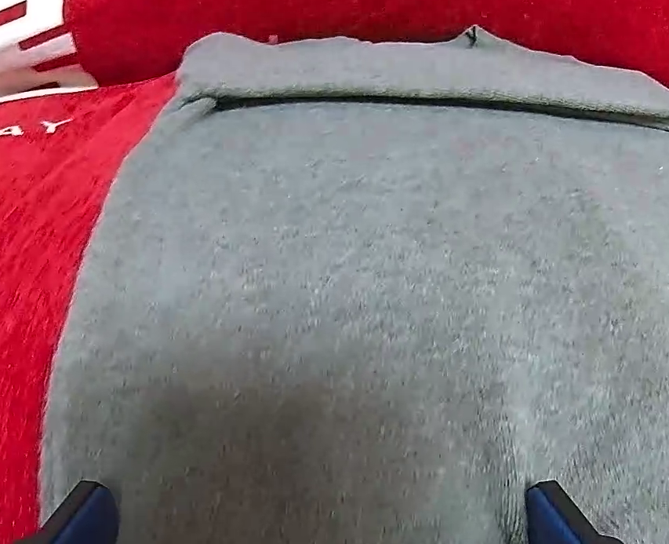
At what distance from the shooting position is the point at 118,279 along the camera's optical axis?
0.15 m

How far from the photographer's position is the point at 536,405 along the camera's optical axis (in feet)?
0.38

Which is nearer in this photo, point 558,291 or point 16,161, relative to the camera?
point 558,291

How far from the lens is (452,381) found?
4.83 inches

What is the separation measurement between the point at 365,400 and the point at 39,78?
1.646ft

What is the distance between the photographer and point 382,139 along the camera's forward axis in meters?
0.22

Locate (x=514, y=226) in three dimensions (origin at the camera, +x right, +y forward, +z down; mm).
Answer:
(66, 170, -18)

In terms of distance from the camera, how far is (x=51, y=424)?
0.11 metres

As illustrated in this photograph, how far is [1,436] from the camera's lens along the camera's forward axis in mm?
120

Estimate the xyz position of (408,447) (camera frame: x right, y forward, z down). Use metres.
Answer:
(0.018, 0.110, 0.042)

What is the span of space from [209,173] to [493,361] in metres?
0.14

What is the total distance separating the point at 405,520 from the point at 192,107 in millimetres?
225

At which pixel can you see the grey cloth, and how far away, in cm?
(428, 297), 14.4 cm

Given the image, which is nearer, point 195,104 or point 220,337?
point 220,337

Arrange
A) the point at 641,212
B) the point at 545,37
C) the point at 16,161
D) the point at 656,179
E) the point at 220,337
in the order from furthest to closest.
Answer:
the point at 545,37, the point at 16,161, the point at 656,179, the point at 641,212, the point at 220,337

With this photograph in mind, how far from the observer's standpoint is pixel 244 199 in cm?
18.2

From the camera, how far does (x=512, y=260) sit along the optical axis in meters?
0.16

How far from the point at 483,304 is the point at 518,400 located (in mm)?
34
